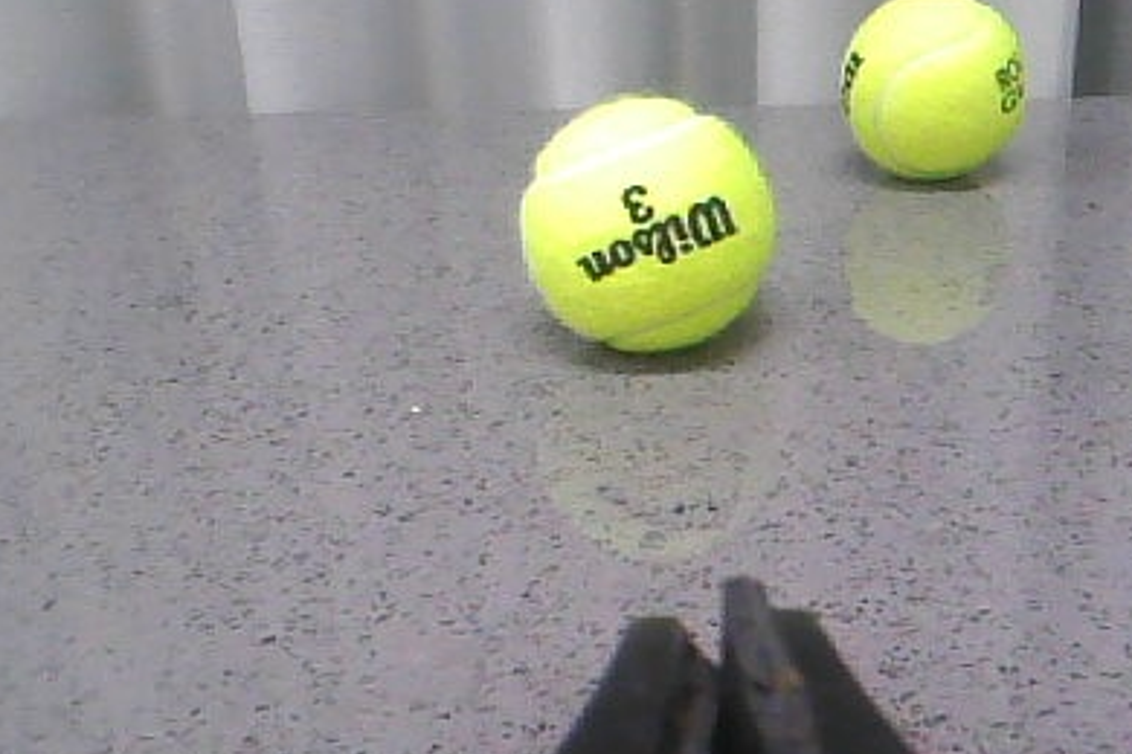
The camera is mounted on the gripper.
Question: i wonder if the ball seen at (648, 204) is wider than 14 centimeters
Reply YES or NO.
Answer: NO

